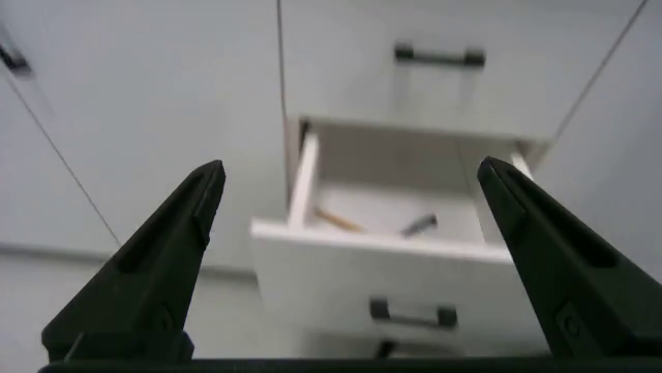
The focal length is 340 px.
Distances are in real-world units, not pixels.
> What distance separates pixel <214, 170> from pixel <542, 149>? No need to be exact.
50 cm
> Give an estimate of the distance between pixel <380, 187> and pixel <279, 133>. No need to be exact.
23 cm
> How far does the camera sit from pixel <490, 93>? No need to be exact.
42 cm
> In this picture, how far from the camera is pixel <214, 170>? No need to be exact.
12 cm
> Pixel <157, 160> is how far from the camera? No need to be exact.
52 cm
> Along the viewing direction, how far away is pixel <375, 161>? No need to be exact.
64 cm
> Let me know the depth of pixel <380, 187>. No need to be exact.
61 cm
